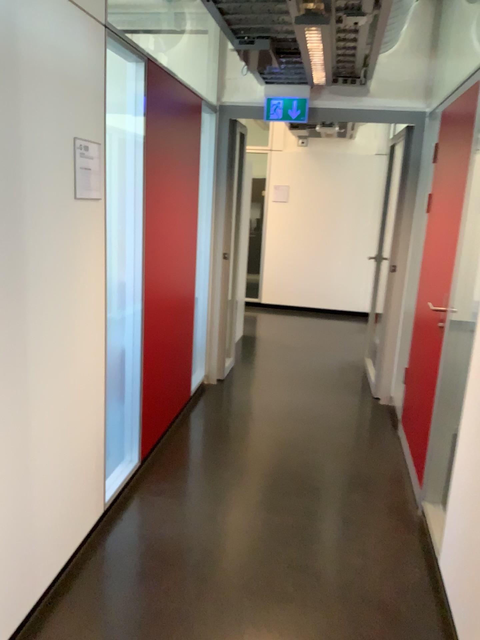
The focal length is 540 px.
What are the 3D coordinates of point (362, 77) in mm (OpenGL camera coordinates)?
(749, 1428, -3246)

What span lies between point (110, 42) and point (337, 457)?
2.55 metres

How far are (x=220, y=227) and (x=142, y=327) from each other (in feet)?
5.34

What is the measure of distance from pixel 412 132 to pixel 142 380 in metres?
2.63

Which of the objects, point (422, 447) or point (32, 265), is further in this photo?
point (422, 447)

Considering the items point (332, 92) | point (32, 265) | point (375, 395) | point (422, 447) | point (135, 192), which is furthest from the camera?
point (375, 395)

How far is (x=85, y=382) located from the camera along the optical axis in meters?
2.16

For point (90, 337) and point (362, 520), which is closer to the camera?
point (90, 337)

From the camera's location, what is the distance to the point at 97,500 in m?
2.44

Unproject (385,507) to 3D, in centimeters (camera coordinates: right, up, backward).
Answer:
(75, -100, -275)

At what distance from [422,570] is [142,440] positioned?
1.56 meters

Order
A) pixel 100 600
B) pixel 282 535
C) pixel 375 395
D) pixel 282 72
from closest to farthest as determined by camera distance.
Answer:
pixel 100 600, pixel 282 535, pixel 282 72, pixel 375 395

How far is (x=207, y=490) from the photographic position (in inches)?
111

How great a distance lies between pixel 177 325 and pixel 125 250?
0.96m

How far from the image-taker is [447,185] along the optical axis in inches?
106

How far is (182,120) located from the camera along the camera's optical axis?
125 inches

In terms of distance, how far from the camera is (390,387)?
154 inches

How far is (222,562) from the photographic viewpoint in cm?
228

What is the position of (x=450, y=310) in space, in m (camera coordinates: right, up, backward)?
(1.02, 0.01, -2.58)

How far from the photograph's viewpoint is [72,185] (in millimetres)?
1903

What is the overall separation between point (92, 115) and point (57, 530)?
159 cm

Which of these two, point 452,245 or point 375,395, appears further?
point 375,395

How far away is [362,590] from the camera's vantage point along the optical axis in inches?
84.9
